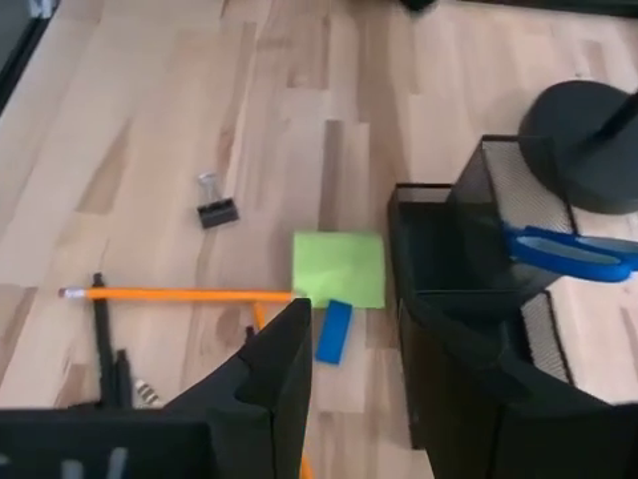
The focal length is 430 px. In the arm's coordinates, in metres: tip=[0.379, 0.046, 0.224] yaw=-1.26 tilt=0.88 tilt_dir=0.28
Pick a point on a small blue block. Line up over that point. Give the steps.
Small blue block: at (336, 317)
Spot straight below the gripper: (323, 426)
Error right in the image: about 0.010 m
Error up in the image: about 0.080 m
Image right, in the arm's axes = (cos(yaw), sin(yaw)) = (cos(-1.26), sin(-1.26)) = (0.306, -0.952)
Image up, in the arm's axes = (-sin(yaw), cos(yaw)) = (0.952, 0.306)
Move = error right * image right + error up * image up = 0.010 * (0.306, -0.952) + 0.080 * (0.952, 0.306) = (0.079, 0.015) m
New position = tip + move = (0.379, 0.046) + (0.079, 0.015) = (0.458, 0.061) m
Distance to move = sqrt(0.079^2 + 0.015^2) = 0.080 m
Lined up to begin with (within 0.02 m)? 0.080 >= 0.02, so no
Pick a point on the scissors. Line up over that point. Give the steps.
Scissors: at (597, 258)
Spot straight below the gripper: (323, 426)
Error right in the image: about 0.138 m
Error up in the image: about 0.067 m
Image right, in the arm's axes = (cos(yaw), sin(yaw)) = (cos(-1.26), sin(-1.26)) = (0.306, -0.952)
Image up, in the arm's axes = (-sin(yaw), cos(yaw)) = (0.952, 0.306)
Move = error right * image right + error up * image up = 0.138 * (0.306, -0.952) + 0.067 * (0.952, 0.306) = (0.106, -0.111) m
New position = tip + move = (0.379, 0.046) + (0.106, -0.111) = (0.485, -0.065) m
Distance to move = sqrt(0.106^2 + (-0.111)^2) = 0.153 m
Lined up to begin with (within 0.02 m)? 0.153 >= 0.02, so no
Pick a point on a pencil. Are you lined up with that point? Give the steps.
Pencil: at (92, 293)
Spot straight below the gripper: (323, 426)
Error right in the image: about -0.178 m
Error up in the image: about 0.090 m
Image right, in the arm's axes = (cos(yaw), sin(yaw)) = (cos(-1.26), sin(-1.26)) = (0.306, -0.952)
Image up, in the arm's axes = (-sin(yaw), cos(yaw)) = (0.952, 0.306)
Move = error right * image right + error up * image up = -0.178 * (0.306, -0.952) + 0.090 * (0.952, 0.306) = (0.031, 0.197) m
New position = tip + move = (0.379, 0.046) + (0.031, 0.197) = (0.410, 0.243) m
Distance to move = sqrt(0.031^2 + 0.197^2) = 0.199 m
Lined up (within 0.02 m)? 0.199 >= 0.02, so no
